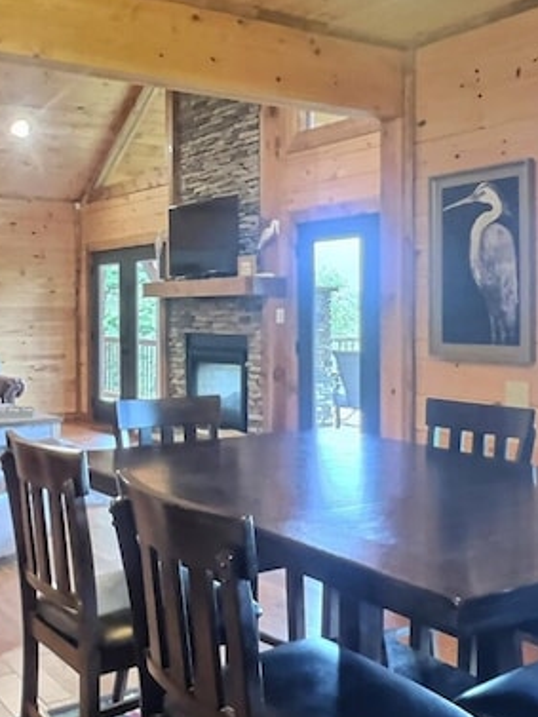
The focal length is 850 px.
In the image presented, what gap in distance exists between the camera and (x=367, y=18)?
12.0 feet

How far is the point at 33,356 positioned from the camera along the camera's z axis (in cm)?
1020

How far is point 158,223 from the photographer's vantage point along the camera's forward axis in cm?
893

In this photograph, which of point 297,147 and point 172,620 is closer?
point 172,620

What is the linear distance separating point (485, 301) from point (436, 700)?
2.30m

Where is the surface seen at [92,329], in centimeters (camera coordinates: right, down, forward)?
(-221, -36, 1039)

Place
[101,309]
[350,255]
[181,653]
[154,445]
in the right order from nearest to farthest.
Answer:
[181,653]
[154,445]
[350,255]
[101,309]

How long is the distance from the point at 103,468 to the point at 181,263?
5555mm

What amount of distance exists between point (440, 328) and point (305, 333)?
2788 millimetres

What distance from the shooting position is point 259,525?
1870 millimetres

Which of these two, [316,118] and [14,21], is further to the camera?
[316,118]

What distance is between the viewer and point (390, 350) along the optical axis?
4142 mm

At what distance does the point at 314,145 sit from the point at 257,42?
9.50 feet

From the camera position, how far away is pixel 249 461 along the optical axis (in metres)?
2.67

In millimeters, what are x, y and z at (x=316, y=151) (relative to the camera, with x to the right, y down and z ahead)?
(339, -1558, 6382)

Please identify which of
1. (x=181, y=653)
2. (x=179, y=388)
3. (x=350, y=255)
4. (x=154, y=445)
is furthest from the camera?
(x=179, y=388)

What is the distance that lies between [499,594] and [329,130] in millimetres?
5248

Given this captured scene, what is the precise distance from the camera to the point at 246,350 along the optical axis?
733 cm

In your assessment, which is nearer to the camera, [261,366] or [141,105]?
[261,366]

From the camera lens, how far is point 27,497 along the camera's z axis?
7.05ft

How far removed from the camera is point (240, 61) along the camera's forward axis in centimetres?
349

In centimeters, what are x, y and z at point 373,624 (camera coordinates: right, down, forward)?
(24, 64, 210)

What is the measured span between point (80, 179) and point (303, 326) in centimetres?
455
